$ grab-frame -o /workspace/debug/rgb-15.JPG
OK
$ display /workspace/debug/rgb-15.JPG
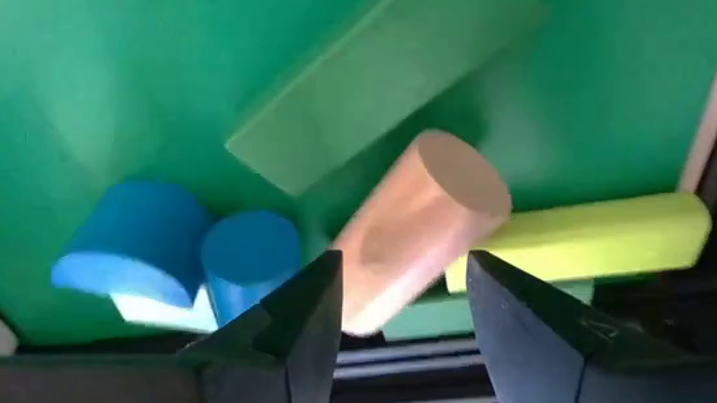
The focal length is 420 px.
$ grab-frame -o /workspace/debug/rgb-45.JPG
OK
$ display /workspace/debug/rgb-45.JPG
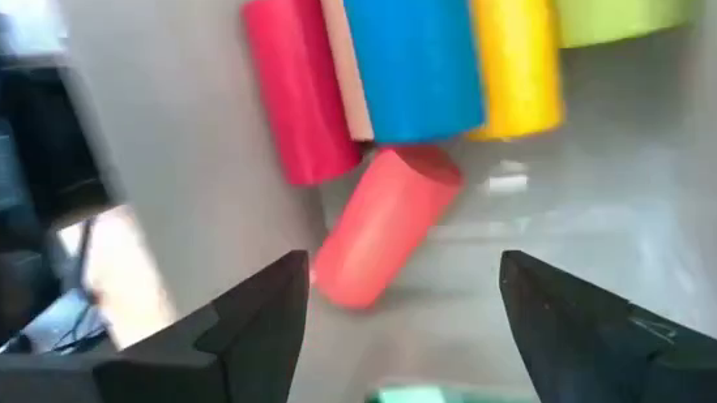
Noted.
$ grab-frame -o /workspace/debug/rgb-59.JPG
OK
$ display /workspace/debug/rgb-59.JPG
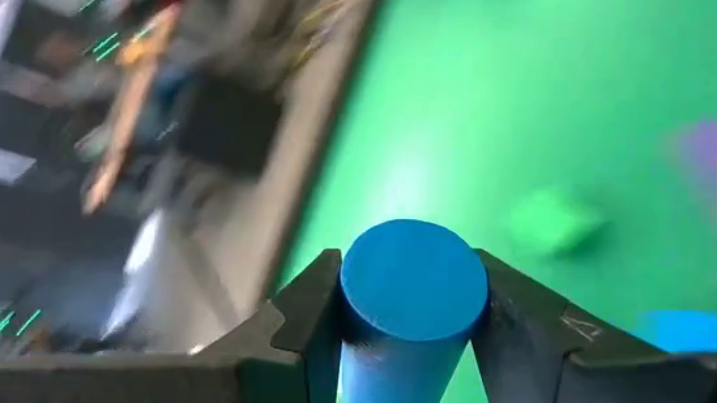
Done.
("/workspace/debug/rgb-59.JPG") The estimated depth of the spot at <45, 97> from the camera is 289.9 cm.
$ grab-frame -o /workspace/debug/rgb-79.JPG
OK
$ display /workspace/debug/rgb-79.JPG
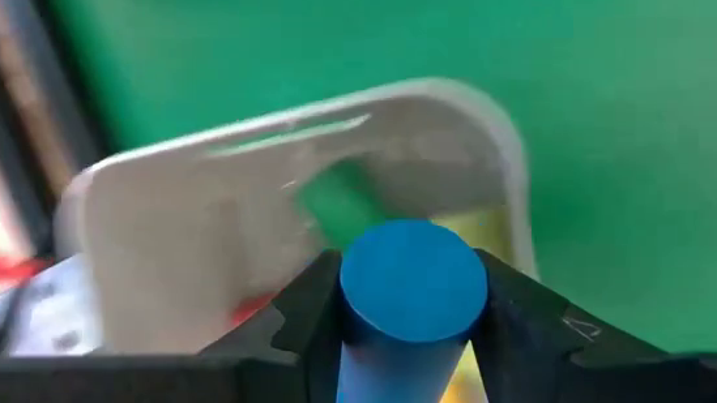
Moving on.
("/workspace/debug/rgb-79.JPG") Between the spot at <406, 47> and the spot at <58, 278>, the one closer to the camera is the spot at <406, 47>.
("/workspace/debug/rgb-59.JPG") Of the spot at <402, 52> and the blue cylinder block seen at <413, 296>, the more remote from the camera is the spot at <402, 52>.
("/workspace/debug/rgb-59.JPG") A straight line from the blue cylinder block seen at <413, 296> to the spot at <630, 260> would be 19.4 cm long.
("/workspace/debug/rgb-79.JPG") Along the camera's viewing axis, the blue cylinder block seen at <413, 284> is 8.3 cm out.
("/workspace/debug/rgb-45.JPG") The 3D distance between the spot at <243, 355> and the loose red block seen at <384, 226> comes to 7.8 cm.
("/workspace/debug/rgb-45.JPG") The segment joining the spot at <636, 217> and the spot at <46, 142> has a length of 18.3 cm.
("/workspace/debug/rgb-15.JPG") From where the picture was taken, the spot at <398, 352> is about 17.2 cm away.
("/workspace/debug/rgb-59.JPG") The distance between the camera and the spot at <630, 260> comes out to 22.1 cm.
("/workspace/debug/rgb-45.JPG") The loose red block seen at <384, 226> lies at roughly 13.8 cm from the camera.
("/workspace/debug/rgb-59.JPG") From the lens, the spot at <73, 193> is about 311.2 cm away.
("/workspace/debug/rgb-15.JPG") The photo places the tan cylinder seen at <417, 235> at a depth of 10.6 cm.
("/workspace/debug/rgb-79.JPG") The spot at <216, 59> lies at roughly 20.3 cm from the camera.
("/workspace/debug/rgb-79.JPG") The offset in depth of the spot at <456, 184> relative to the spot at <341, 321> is 8.8 cm.
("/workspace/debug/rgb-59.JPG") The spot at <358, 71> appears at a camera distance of 50.5 cm.
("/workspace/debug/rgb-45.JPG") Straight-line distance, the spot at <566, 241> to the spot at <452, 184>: 5.2 cm.
